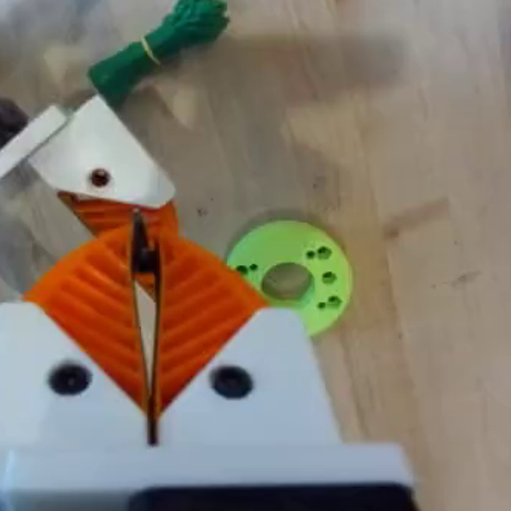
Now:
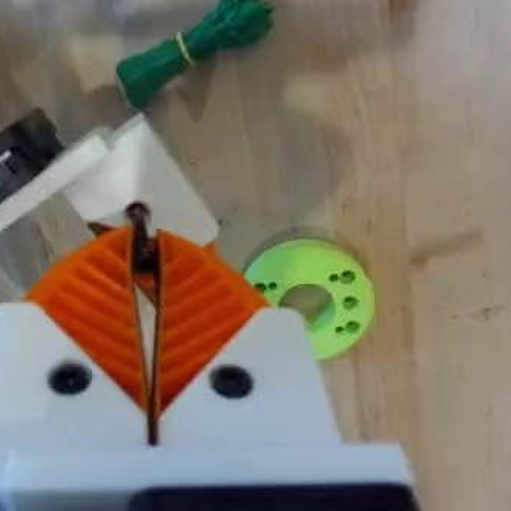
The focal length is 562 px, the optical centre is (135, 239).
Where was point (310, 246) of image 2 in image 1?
[286, 226]
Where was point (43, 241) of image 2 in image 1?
[35, 241]
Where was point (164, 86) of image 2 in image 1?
[135, 87]
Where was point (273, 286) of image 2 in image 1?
[254, 267]
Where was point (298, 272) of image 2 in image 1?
[276, 252]
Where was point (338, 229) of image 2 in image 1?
[311, 209]
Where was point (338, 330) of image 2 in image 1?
[321, 306]
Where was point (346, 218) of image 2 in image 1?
[317, 198]
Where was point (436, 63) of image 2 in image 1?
[384, 44]
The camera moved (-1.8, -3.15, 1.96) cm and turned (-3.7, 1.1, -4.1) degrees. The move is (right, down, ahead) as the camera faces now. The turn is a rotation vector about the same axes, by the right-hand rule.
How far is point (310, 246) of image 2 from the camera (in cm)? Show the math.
In image 1: (286, 226)
Lens distortion: small
Corrected for the turn = (286, 226) rotated by (3.7, -1.1, 4.1) degrees = (277, 200)
Disparity in y = 200 - 246 = -46 px
Pixels from centre = 200 - 239 = -39 px
Depth = (focal length · move down - pixels from centre · move ahead) / disparity = (562 · (-3.15) - (-39) · 1.96) / (-46) = (-1770.3 - (-76.44)) / (-46) = -1693.86 / (-46) = 36.8 cm
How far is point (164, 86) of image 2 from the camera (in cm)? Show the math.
In image 1: (135, 87)
Lens distortion: small
Corrected for the turn = (135, 87) rotated by (3.7, -1.1, 4.1) degrees = (137, 47)
Disparity in y = 47 - 86 = -39 px
Pixels from centre = 47 - 239 = -192 px
Depth = (focal length · move down - pixels from centre · move ahead) / disparity = (562 · (-3.15) - (-192) · 1.96) / (-39) = (-1770.3 - (-376.32)) / (-39) = -1393.98 / (-39) = 35.7 cm
